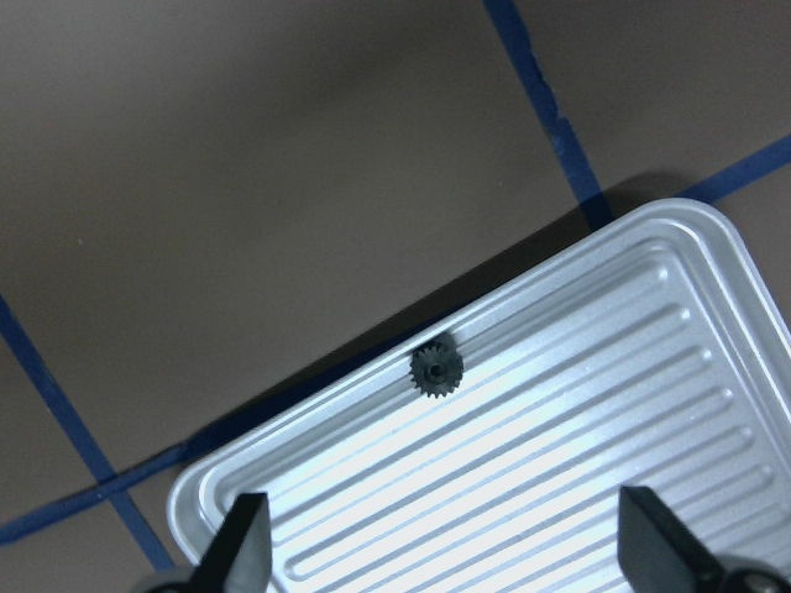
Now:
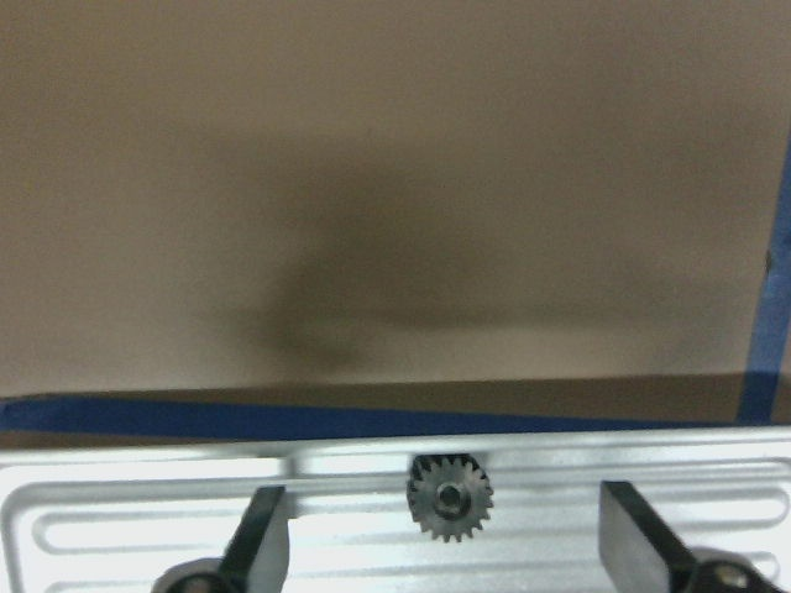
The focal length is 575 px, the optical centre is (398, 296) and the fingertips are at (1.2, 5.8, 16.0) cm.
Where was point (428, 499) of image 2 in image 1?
[422, 378]
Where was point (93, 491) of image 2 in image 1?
[253, 467]
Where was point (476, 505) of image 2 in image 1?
[451, 370]
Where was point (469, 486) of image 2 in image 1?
[442, 359]
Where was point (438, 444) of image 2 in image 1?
[420, 339]
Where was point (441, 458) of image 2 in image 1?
[421, 352]
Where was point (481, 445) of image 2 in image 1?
[442, 328]
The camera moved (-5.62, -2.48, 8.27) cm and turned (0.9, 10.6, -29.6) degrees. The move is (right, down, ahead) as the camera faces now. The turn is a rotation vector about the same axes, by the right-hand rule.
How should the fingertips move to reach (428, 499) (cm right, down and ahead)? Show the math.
In image 1: (422, 378)
Lens distortion: small
Corrected for the turn = (422, 378) rotated by (-0.9, -10.6, 29.6) degrees = (273, 362)
Shift in x = 273 - 428 = -155 px
Pixels from centre = 273 - 398 = -125 px
Depth = (focal length * move right - pixels from centre * move ahead) / shift = (575 * (-5.62) - (-125) * 8.27) / (-155) = (-3231.5 - (-1033.75)) / (-155) = -2197.75 / (-155) = 14.2 cm
Right of the camera = (x - centre x) * depth / focal length = (428 - 398) * 14.2 / 575 = 0.7 cm
Down from the camera = (y - centre y) * depth / focal length = (499 - 296) * 14.2 / 575 = 5.0 cm
From the fingertips = (right, down, depth) - fingertips = (0.7, 5.0, 14.2) - (1.2, 5.8, 16.0) = (-0.5, -0.8, -1.8) cm
Between the fingers? yes
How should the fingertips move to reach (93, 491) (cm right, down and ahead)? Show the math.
In image 1: (253, 467)
Lens distortion: small
Corrected for the turn = (253, 467) rotated by (-0.9, -10.6, 29.6) degrees = (61, 360)
Shift in y = 360 - 491 = -131 px
Pixels from centre = 360 - 296 = 64 px
Depth = (focal length * move down - pixels from centre * move ahead) / shift = (575 * (-2.48) - 64 * 8.27) / (-131) = (-1426 - 529.28) / (-131) = -1955.28 / (-131) = 14.9 cm
Right of the camera = (x - centre x) * depth / focal length = (93 - 398) * 14.9 / 575 = -7.9 cm
Down from the camera = (y - centre y) * depth / focal length = (491 - 296) * 14.9 / 575 = 5.1 cm
From the fingertips = (right, down, depth) - fingertips = (-7.9, 5.1, 14.9) - (1.2, 5.8, 16.0) = (-9.1, -0.7, -1.1) cm
Between the fingers? no
